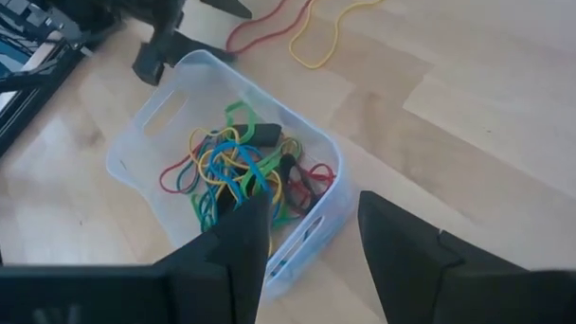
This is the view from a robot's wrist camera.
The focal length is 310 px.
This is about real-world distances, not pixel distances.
Prompt: Estimate the distance that separates the point at (x=446, y=157) and the point at (x=526, y=49). No need to be exact.
Response: around 4in

Prompt: Give me the depth of the point at (x=526, y=49). No need to be exact.
Response: around 9in

Prompt: Which sits further from the lens, the point at (x=115, y=24) or the point at (x=516, y=105)?
Response: the point at (x=115, y=24)

Prompt: What depth would a depth sensor at the camera report for the point at (x=317, y=250)? No need to be exact.
Response: around 10in

Prompt: What distance is the point at (x=127, y=206) from the camera at? No need to be exact.
Response: around 14in

Prompt: The point at (x=218, y=191) further away than the point at (x=446, y=157)? (yes/no)
Response: yes

